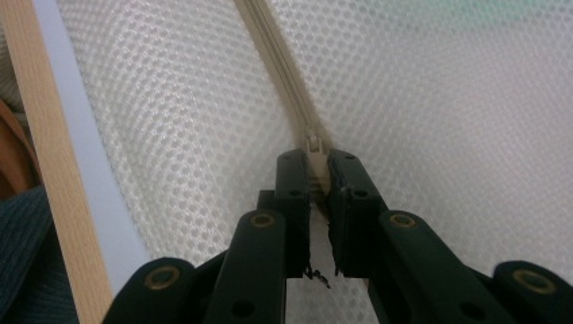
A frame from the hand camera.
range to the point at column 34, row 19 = 0.154m.
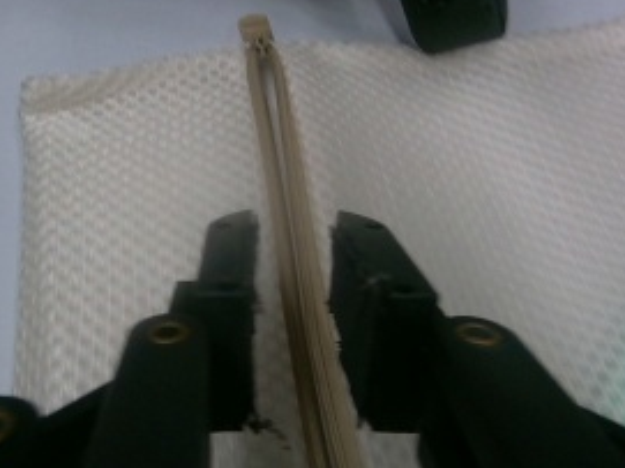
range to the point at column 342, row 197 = 0.144m.
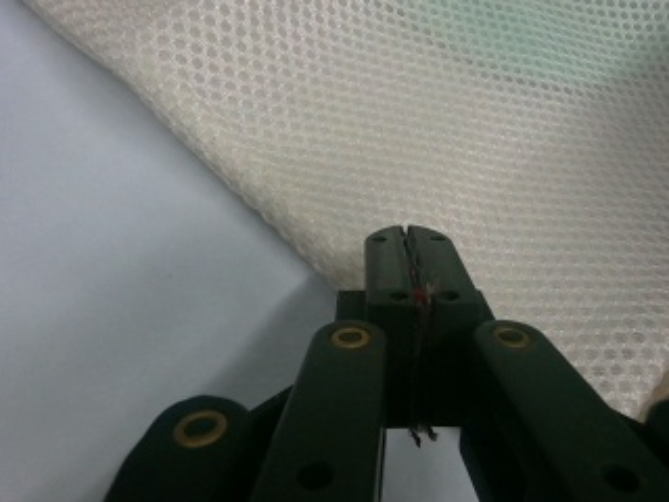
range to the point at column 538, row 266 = 0.121m.
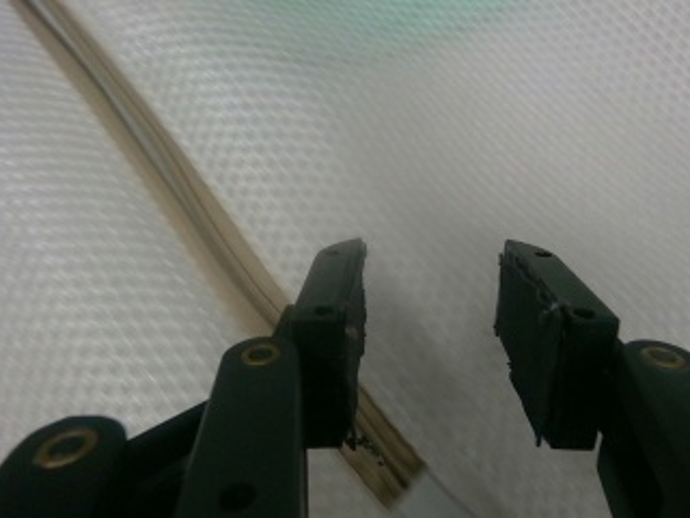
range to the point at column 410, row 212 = 0.143m.
